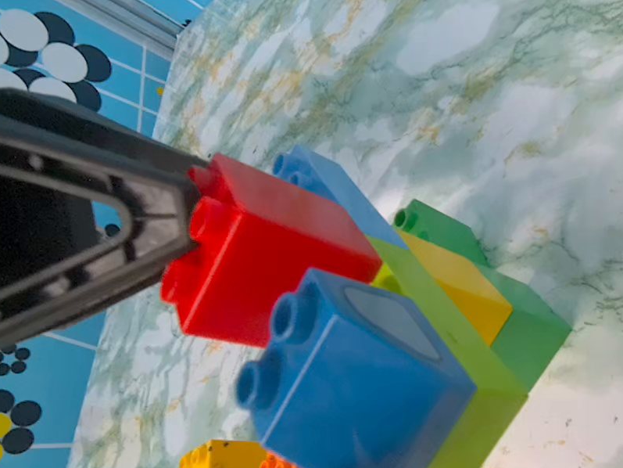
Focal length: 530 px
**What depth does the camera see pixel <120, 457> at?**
about 21.7in

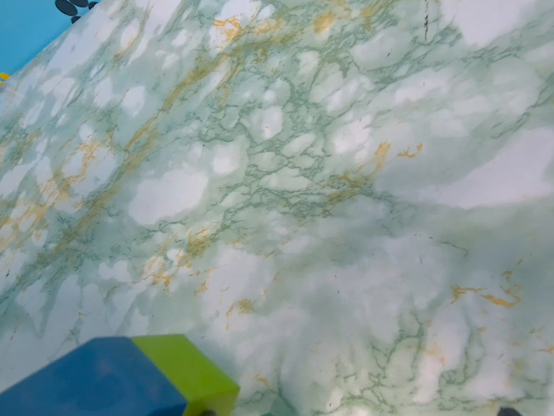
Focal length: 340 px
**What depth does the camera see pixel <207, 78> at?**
about 11.0in

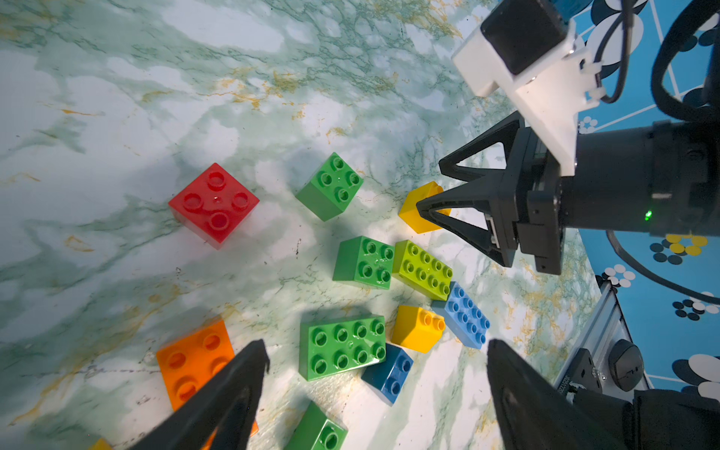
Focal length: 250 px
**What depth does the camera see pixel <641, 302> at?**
about 20.1in

